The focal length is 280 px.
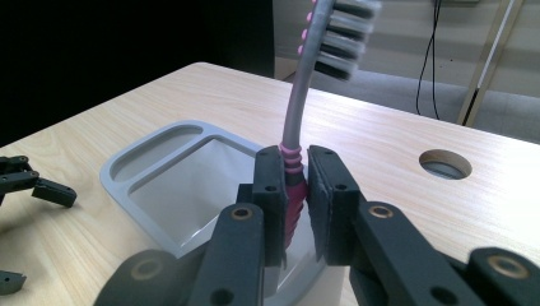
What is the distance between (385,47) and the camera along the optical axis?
1.346 m

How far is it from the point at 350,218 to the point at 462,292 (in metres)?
0.032

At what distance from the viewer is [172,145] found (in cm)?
20.5

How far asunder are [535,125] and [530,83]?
0.309 metres

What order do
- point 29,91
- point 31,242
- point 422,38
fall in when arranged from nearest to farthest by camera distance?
point 31,242 < point 29,91 < point 422,38

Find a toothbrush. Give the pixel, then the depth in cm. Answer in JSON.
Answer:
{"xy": [299, 109], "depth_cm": 9.1}

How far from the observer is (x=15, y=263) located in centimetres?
26.6

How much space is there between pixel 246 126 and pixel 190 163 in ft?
0.729

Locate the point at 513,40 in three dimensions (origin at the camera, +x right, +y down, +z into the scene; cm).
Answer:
(91.5, -42.1, 103.1)

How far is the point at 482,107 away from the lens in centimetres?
140.0

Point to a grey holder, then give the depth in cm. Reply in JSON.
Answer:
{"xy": [159, 162], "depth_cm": 16.9}

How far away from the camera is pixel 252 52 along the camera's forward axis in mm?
1351

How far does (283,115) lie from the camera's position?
41.9 cm

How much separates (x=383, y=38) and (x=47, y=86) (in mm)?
1359

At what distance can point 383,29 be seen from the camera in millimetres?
1303

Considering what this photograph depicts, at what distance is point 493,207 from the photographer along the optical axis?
0.810ft

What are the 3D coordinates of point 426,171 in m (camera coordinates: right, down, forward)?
(0.165, 0.020, 0.291)

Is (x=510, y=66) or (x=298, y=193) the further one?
(x=510, y=66)

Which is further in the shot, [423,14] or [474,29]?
[423,14]
